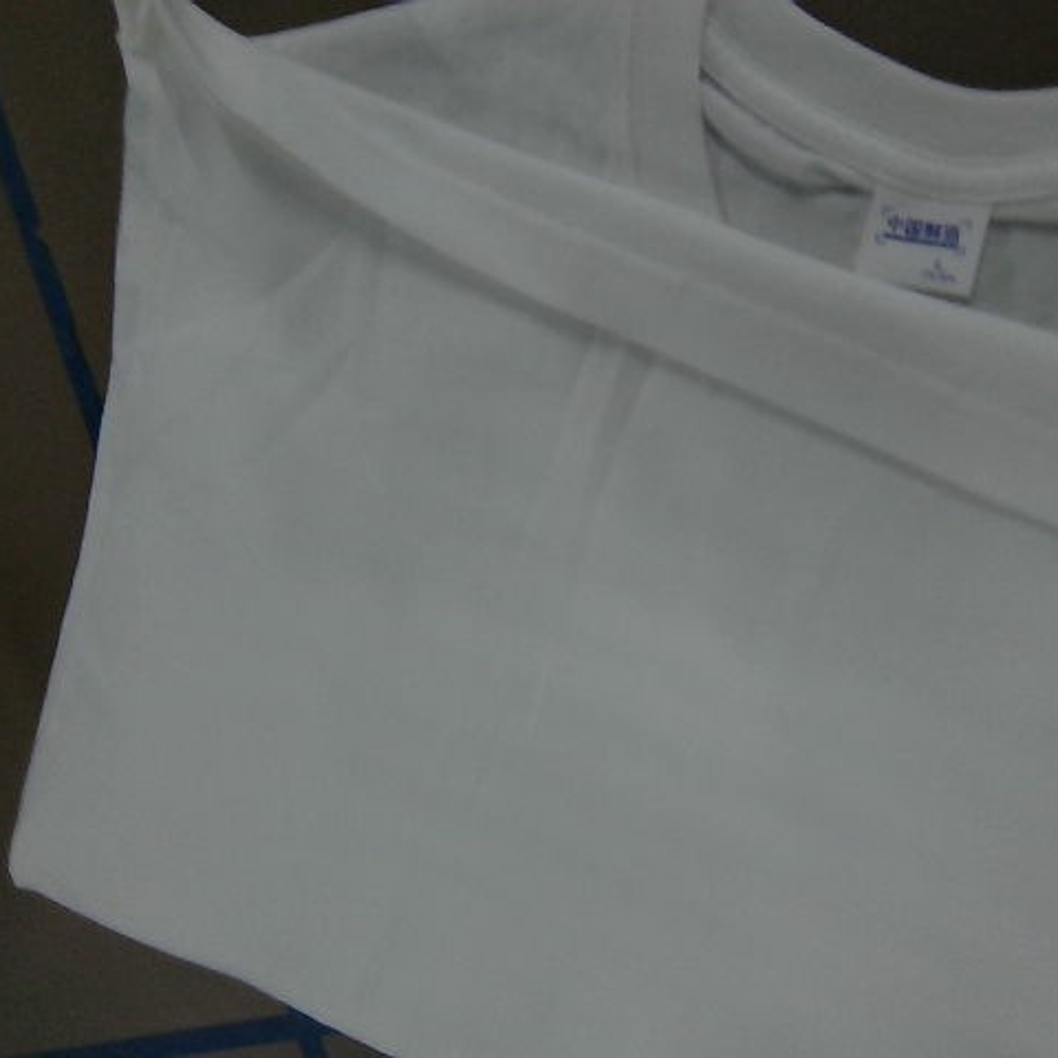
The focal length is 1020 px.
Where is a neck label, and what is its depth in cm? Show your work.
Location: (922, 243)
Edge pixels: (865, 228), (979, 254)
Span in the image = √((979 - 865)² + (254 - 228)²) = 117 px
Actual span ≈ 3.1 cm
Distance from the camera = focal length × actual span / span in the image = 1020 × 3.1 / 117 = 27.0 cm
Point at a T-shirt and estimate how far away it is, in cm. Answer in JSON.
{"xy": [644, 629], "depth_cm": 30.9}
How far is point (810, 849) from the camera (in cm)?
30.1
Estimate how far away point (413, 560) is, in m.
0.326
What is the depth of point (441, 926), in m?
0.338
